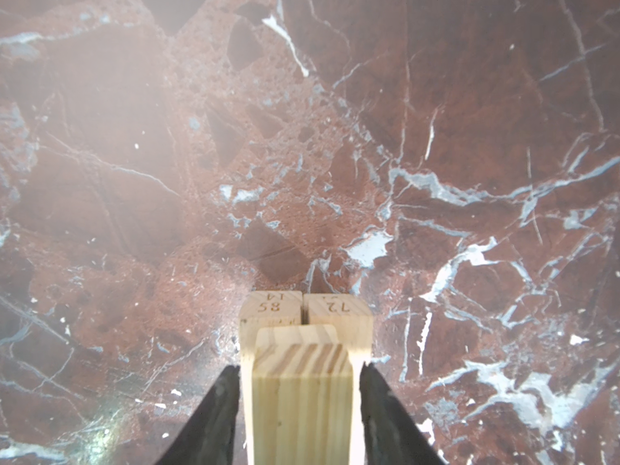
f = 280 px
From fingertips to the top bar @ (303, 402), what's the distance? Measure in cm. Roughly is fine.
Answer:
Approximately 2 cm
